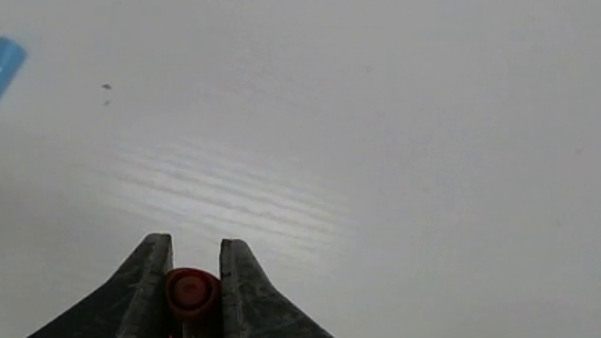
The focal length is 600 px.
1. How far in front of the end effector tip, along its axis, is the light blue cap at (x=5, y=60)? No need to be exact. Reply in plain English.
0.11m more.
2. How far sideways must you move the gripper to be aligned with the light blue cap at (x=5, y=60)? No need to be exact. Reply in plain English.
About 0.08m left.
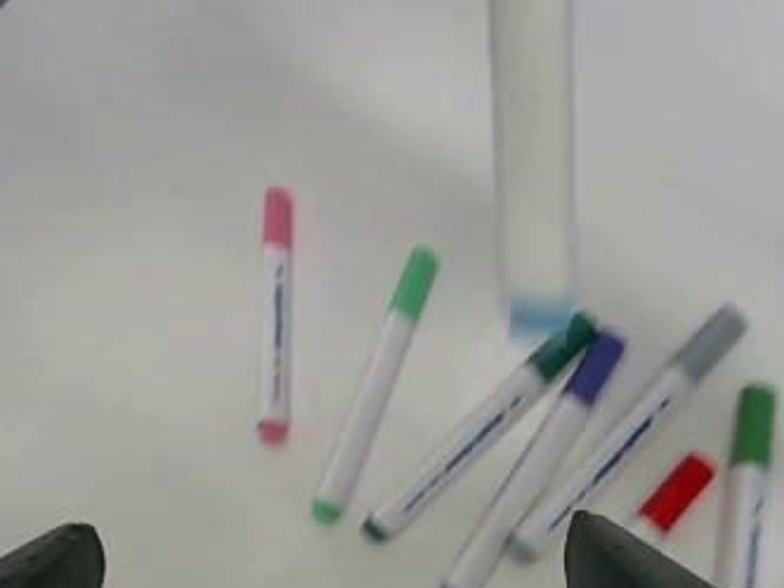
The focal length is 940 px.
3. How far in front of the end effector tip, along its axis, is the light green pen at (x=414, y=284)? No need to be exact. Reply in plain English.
0.22m more.
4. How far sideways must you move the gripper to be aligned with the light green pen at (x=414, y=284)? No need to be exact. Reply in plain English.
About 0.03m right.
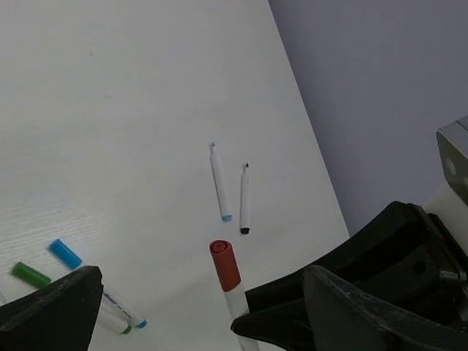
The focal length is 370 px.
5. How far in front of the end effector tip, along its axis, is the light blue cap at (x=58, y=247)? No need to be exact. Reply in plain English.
0.12m more.
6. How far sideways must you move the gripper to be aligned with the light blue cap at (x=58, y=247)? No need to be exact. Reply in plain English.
About 0.14m left.
